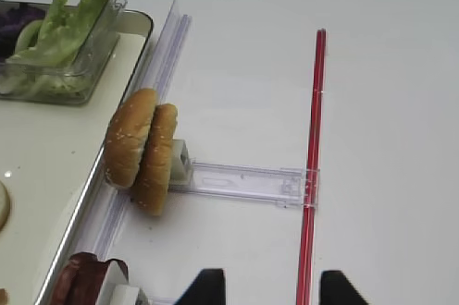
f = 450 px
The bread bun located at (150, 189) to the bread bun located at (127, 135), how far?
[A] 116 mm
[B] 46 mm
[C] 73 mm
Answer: B
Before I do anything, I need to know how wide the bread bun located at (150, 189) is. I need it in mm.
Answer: 21 mm.
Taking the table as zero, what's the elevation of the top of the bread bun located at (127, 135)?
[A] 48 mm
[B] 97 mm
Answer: B
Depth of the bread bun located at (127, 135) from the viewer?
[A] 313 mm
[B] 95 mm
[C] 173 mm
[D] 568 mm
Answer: A
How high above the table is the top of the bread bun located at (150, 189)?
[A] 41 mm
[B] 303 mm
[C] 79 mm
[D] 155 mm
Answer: C
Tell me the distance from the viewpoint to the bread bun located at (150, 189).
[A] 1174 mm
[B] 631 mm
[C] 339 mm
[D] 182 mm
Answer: C
